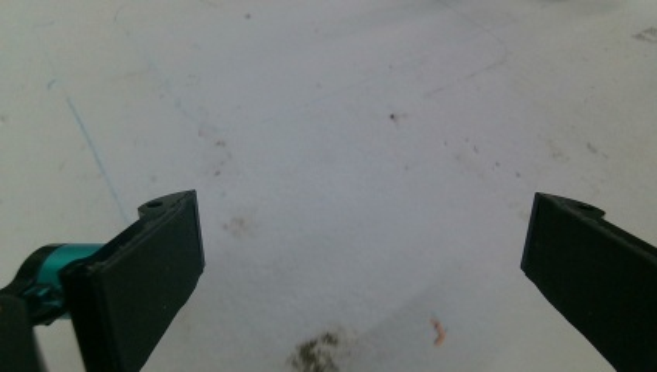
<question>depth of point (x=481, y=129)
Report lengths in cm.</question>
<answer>24</answer>
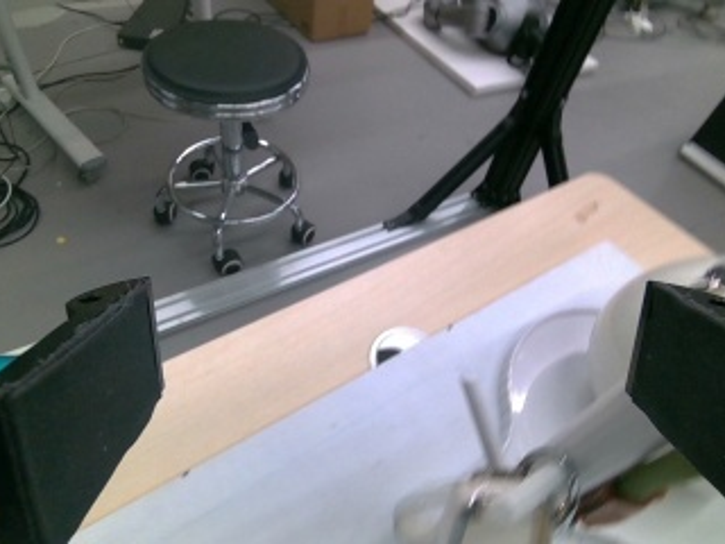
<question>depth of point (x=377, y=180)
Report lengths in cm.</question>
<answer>149</answer>
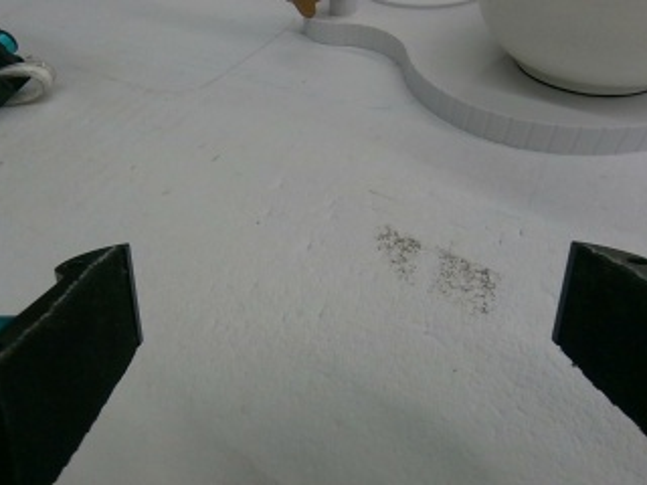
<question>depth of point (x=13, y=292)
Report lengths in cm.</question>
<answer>17</answer>
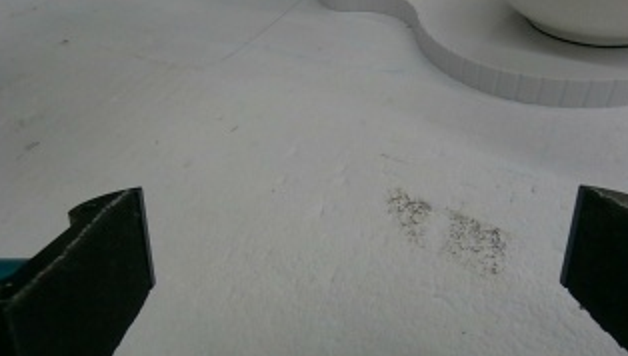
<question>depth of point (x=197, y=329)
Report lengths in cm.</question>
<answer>16</answer>
